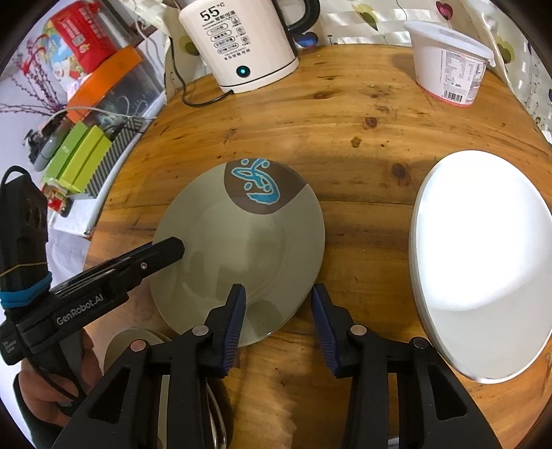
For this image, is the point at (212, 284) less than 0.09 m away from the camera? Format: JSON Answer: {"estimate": false}
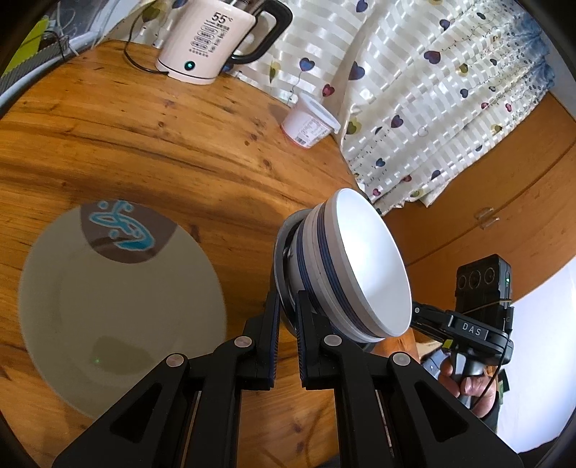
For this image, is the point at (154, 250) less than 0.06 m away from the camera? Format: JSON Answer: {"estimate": false}
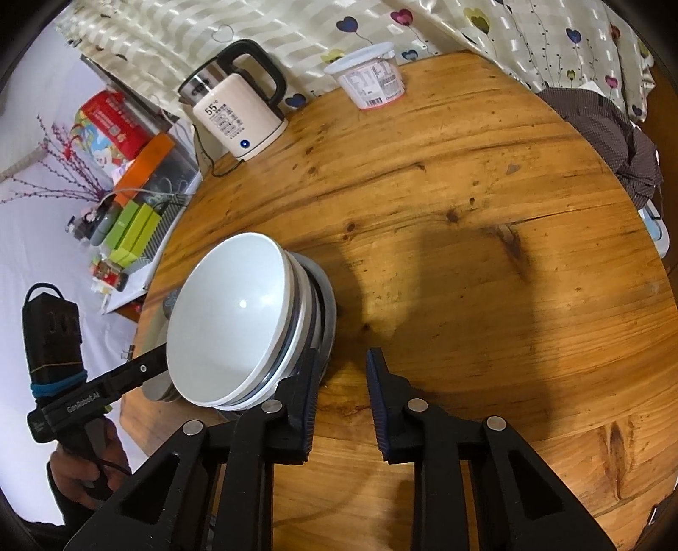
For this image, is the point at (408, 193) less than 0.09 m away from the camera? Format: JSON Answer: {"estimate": false}
